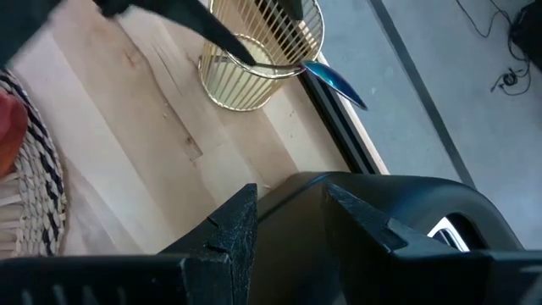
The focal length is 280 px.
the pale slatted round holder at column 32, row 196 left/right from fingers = left 0.193 m
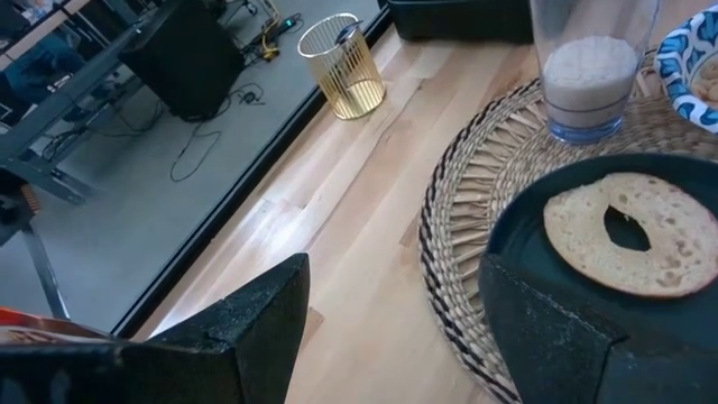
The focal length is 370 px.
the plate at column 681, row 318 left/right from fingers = right 0.190 m
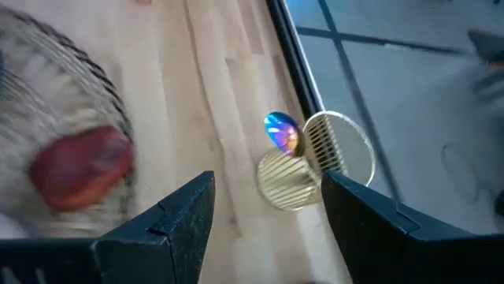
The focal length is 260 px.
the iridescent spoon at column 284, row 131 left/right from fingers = right 0.014 m
